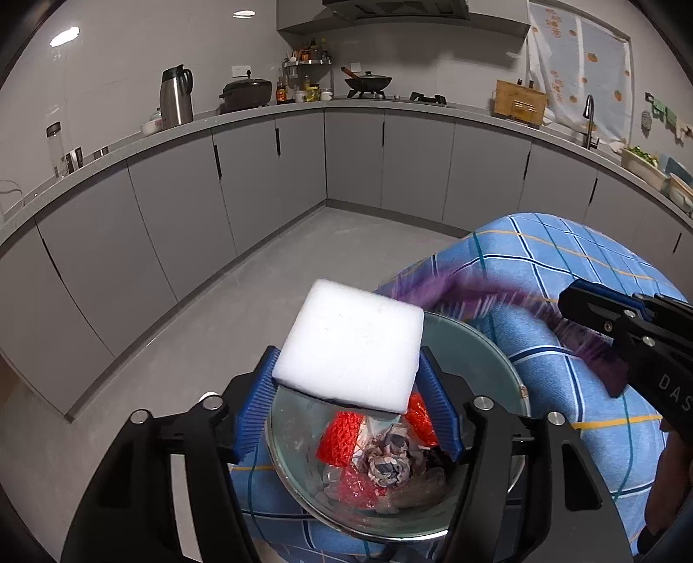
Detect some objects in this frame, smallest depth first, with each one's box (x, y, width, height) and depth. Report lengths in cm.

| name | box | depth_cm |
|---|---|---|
| glass bowl | [266, 312, 264, 230] | 23.0 |
| crumpled paper | [363, 425, 48, 62] | 23.5 |
| red mesh net | [316, 411, 48, 56] | 23.5 |
| stainless steel thermos | [159, 65, 34, 64] | 63.4 |
| dark cooking pot | [219, 71, 53, 42] | 112.7 |
| wooden cutting board | [494, 80, 53, 46] | 115.7 |
| dark cooking pot | [342, 67, 50, 25] | 134.7 |
| glass bottle | [276, 74, 11, 29] | 163.1 |

